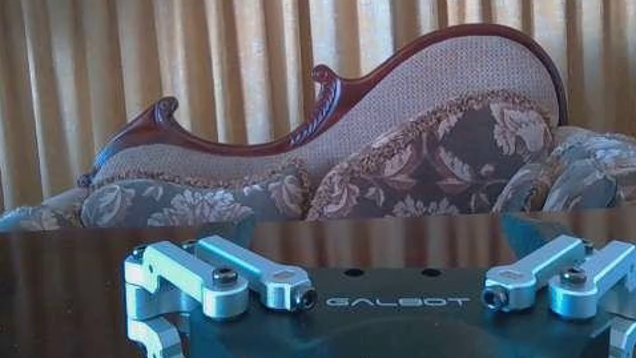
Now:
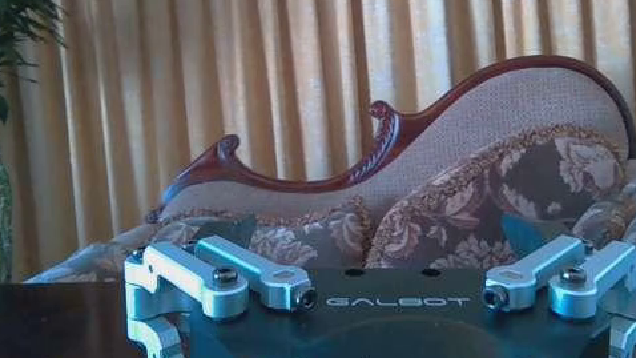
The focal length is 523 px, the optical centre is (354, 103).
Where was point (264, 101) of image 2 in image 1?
[204, 65]
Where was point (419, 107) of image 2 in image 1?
[362, 72]
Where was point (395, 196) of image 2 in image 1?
[335, 158]
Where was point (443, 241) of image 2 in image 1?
[381, 202]
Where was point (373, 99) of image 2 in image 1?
[315, 63]
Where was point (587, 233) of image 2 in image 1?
[516, 191]
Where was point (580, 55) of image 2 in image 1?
[518, 26]
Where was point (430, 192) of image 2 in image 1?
[369, 154]
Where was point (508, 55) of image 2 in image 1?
[450, 23]
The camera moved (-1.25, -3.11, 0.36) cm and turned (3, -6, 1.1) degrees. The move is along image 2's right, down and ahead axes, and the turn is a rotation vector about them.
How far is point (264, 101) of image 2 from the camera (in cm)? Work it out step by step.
Match in image 1: (204, 65)
Lens distortion: small
With the camera's turn undone = (204, 65) rotated by (-3, 6, -1.1) degrees = (262, 95)
Parallax in y = 95 - 101 = -6 px, too small to triangulate
Depth: about 242.3 cm
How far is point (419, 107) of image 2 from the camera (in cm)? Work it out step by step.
Match in image 1: (362, 72)
Lens distortion: small
With the camera's turn undone = (362, 72) rotated by (-3, 6, -1.1) degrees = (417, 99)
Parallax in y = 99 - 107 = -8 px, too small to triangulate
Depth: about 229.5 cm
